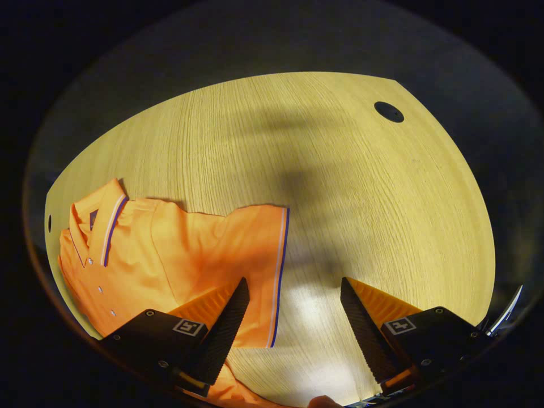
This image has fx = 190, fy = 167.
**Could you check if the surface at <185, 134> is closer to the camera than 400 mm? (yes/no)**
yes

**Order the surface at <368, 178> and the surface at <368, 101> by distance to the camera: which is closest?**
surface at <368, 178>

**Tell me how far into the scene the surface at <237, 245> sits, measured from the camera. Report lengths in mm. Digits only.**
156

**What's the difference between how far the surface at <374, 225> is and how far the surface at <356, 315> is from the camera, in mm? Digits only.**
66

